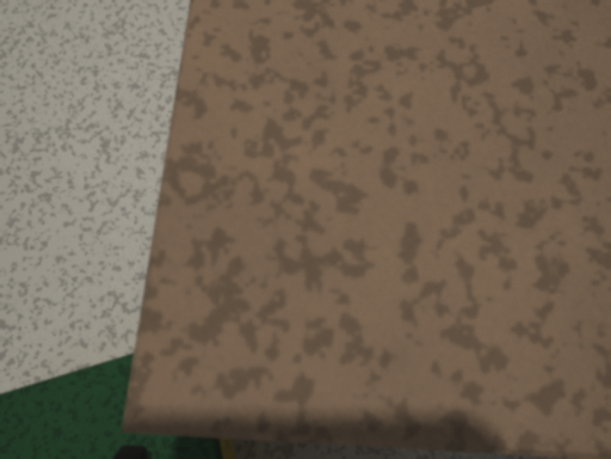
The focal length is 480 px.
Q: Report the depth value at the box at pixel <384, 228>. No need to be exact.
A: Depth: 7 cm.
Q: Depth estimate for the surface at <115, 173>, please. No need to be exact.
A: It's 18 cm away.
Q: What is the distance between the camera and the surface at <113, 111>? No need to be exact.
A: 19 cm, roughly.
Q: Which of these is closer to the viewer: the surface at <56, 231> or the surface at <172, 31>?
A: The surface at <56, 231>, by the look of it.
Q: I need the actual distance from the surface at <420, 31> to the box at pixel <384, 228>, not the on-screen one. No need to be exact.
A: Close to 3 cm.
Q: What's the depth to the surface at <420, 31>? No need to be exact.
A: The depth is 8 cm.
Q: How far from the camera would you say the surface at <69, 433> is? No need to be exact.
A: Approximately 12 cm.
